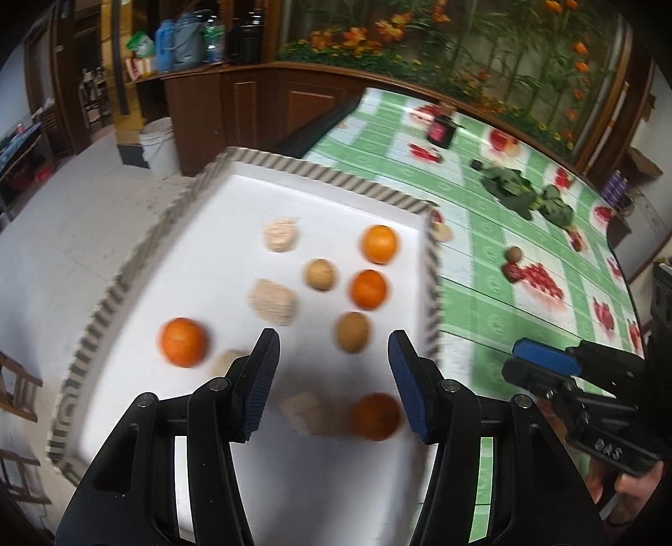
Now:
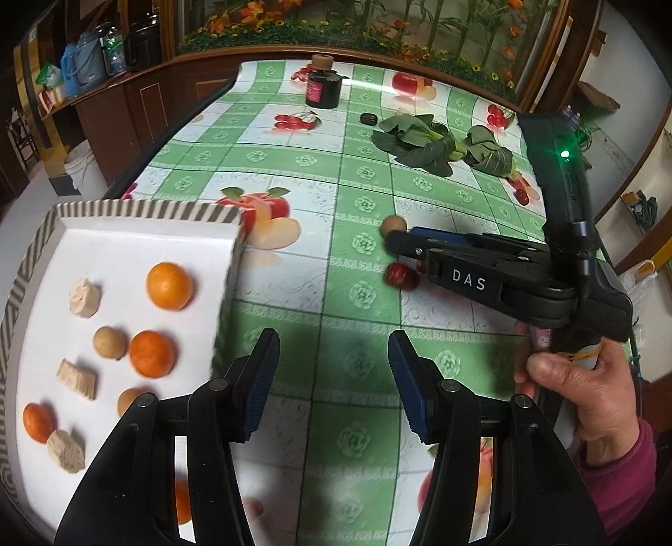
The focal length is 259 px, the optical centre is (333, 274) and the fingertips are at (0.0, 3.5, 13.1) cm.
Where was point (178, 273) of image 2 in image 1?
[396, 237]
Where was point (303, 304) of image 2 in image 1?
[463, 281]
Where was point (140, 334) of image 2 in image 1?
[370, 272]
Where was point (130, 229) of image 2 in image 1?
[322, 194]
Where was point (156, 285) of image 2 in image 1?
[376, 241]
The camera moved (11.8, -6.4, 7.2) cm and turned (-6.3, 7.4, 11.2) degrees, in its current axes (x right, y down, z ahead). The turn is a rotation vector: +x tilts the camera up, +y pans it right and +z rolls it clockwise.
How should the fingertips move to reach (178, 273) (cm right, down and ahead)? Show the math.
In image 1: (396, 237)
Lens distortion: too large to triangulate
Depth by eye ≈ 14.8 cm
Right of the camera ≈ -10.1 cm
Down from the camera ≈ -0.1 cm
From the fingertips = (right, down, depth) − fingertips = (-10.1, -0.1, 14.8) − (0.0, 3.5, 13.1) = (-10.1, -3.6, 1.7) cm
Would closing now pinch that exact spot? no
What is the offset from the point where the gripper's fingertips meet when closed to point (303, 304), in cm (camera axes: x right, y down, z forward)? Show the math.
In image 1: (463, 281)
Lens distortion: too large to triangulate
Depth by eye ≈ 18.2 cm
Right of the camera = (x − centre x) × depth ÷ focal length = (303 − 333) × 18.2 ÷ 259 = -2.1 cm
Down from the camera = (y − centre y) × depth ÷ focal length = (304 − 274) × 18.2 ÷ 259 = 2.1 cm
From the fingertips = (right, down, depth) − fingertips = (-2.1, 2.1, 18.2) − (0.0, 3.5, 13.1) = (-2.1, -1.4, 5.1) cm
Would closing now pinch that exact spot? no
